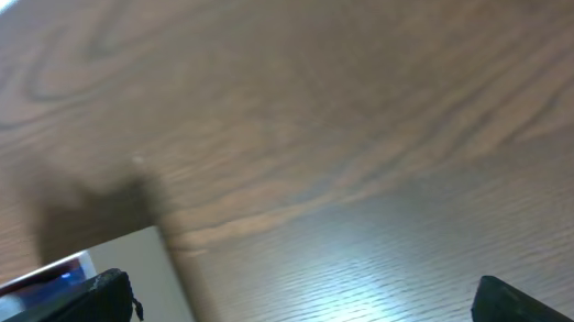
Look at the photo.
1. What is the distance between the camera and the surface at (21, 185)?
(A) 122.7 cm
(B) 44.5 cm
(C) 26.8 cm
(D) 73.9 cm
B
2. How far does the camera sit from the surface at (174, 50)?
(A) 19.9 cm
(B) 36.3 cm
B
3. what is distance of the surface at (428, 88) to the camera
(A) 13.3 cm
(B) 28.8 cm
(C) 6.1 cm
B
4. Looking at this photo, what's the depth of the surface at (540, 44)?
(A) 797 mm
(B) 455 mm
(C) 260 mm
C
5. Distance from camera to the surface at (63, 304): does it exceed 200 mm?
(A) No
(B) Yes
A
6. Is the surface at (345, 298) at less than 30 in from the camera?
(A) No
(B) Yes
B
